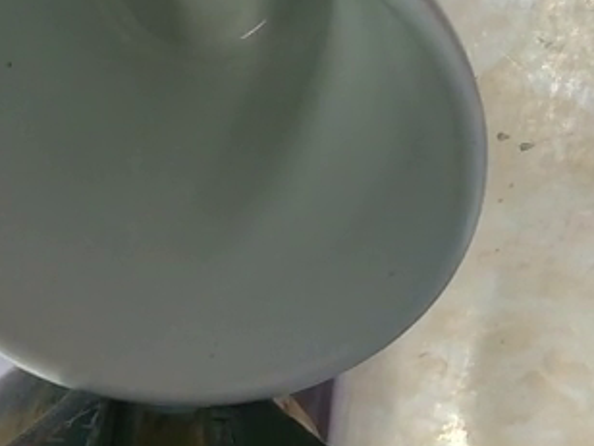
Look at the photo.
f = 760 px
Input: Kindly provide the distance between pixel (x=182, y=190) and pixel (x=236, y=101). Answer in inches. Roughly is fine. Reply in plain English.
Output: From pixel (x=182, y=190) to pixel (x=236, y=101) it is 1 inch.
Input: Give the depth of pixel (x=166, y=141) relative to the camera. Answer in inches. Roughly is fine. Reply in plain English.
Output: The z-distance from the camera to pixel (x=166, y=141) is 5 inches.
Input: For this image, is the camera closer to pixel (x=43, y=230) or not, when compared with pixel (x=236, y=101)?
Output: Yes.
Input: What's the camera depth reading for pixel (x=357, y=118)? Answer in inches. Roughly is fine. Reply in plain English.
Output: Pixel (x=357, y=118) appears at a camera distance of 5 inches.
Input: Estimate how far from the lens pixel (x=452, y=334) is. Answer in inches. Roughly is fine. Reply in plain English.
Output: The distance between the lens and pixel (x=452, y=334) is 8 inches.
